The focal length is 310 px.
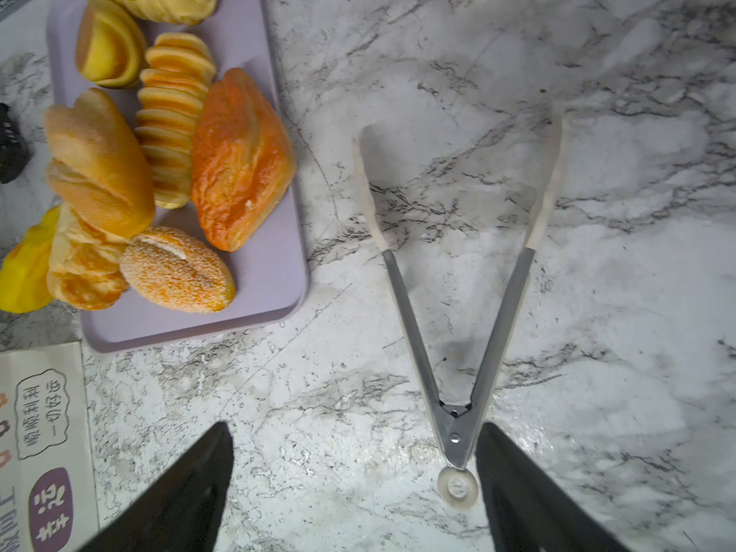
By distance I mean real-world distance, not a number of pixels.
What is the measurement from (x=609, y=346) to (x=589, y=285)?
4.1 centimetres

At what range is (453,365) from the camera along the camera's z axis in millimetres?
247

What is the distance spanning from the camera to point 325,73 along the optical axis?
268 mm

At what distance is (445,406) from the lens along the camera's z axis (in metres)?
0.204

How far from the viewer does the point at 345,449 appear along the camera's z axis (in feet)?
0.879

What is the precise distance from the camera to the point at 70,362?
0.333 meters

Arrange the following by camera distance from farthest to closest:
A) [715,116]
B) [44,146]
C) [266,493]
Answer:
1. [44,146]
2. [266,493]
3. [715,116]

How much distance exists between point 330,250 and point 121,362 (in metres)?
0.265

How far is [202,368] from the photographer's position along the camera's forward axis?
0.301 meters

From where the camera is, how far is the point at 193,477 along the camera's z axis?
6.9cm

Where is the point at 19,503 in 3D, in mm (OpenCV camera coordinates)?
(-332, 203, 286)

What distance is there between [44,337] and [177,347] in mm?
198

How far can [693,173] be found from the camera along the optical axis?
210 mm

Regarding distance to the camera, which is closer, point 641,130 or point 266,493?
point 641,130

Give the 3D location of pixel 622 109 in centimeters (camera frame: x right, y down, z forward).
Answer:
(17.6, -10.8, 21.8)

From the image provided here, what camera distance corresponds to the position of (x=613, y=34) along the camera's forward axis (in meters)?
0.218

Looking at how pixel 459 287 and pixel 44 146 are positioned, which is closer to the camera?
pixel 459 287

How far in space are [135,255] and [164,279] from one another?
0.120 feet

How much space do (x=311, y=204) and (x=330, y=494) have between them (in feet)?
0.780

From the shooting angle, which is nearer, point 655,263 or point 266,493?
point 655,263

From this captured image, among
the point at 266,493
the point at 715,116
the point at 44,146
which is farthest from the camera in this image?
the point at 44,146

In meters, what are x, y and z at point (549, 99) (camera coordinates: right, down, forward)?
(0.133, -0.121, 0.228)

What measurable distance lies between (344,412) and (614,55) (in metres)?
0.323
